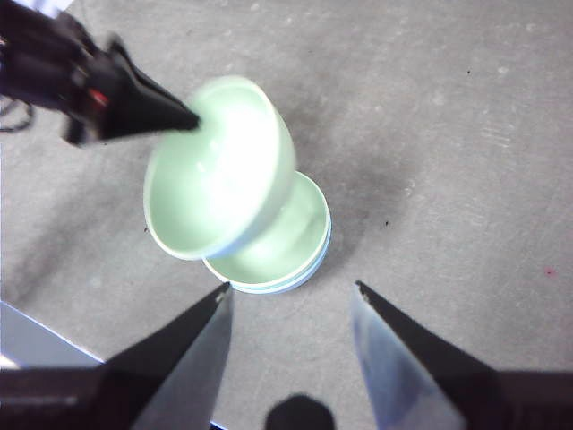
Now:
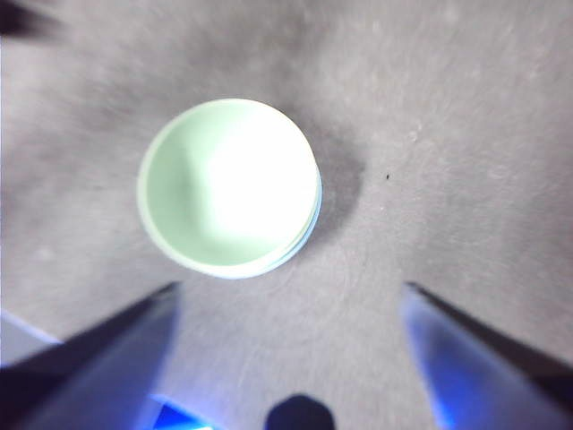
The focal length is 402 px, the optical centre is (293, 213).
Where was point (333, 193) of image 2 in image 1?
[341, 236]
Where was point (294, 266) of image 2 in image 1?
[306, 294]
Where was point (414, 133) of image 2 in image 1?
[409, 189]
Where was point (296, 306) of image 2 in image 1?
[307, 329]
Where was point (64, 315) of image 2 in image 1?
[106, 334]
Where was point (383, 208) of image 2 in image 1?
[383, 248]
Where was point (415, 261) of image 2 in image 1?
[410, 291]
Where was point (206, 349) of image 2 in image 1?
on the gripper
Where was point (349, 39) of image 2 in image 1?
[357, 118]
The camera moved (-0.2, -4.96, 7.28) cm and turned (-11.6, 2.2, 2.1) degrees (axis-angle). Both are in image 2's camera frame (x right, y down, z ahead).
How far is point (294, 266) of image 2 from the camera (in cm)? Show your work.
In image 1: (306, 294)
Lens distortion: small
Corrected for the turn = (306, 294) rotated by (11.6, -2.2, -2.1) degrees = (292, 211)
Parallax in y = 211 - 266 = -55 px
Pixels from centre = 211 - 213 = -2 px
Depth = (focal length * move down - pixels from centre * move ahead) / parallax = (402 * (-4.96) - (-2) * 7.28) / (-55) = (-1993.92 - (-14.56)) / (-55) = -1979.36 / (-55) = 36.0 cm
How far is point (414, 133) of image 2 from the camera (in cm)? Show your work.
In image 1: (409, 189)
Lens distortion: small
Corrected for the turn = (409, 189) rotated by (11.6, -2.2, -2.1) degrees = (394, 102)
Parallax in y = 102 - 133 = -31 px
Pixels from centre = 102 - 213 = -111 px
Depth = (focal length * move down - pixels from centre * move ahead) / parallax = (402 * (-4.96) - (-111) * 7.28) / (-31) = (-1993.92 - (-808.08)) / (-31) = -1185.84 / (-31) = 38.3 cm
